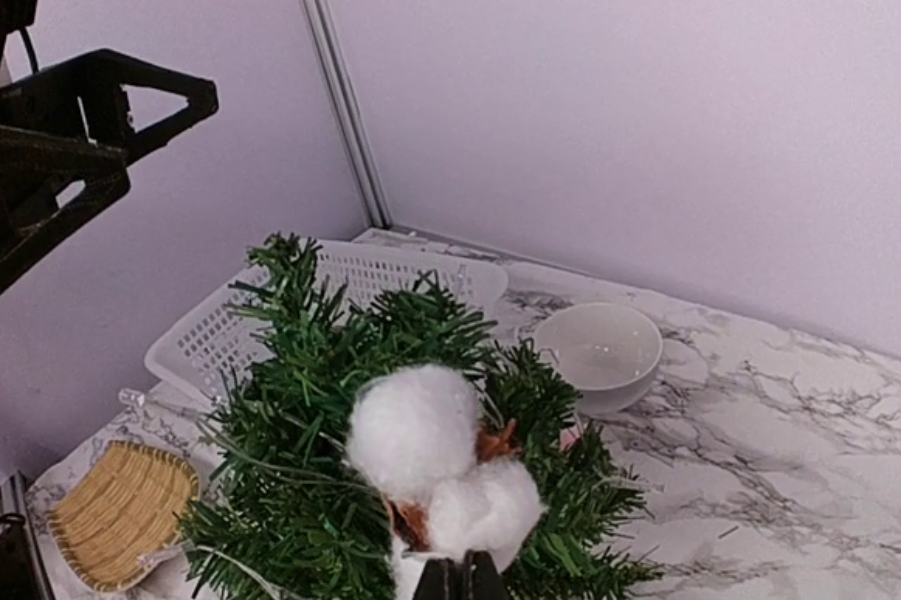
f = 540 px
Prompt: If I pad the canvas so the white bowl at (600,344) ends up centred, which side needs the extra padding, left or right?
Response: right

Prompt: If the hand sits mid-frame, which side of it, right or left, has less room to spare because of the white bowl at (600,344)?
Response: right

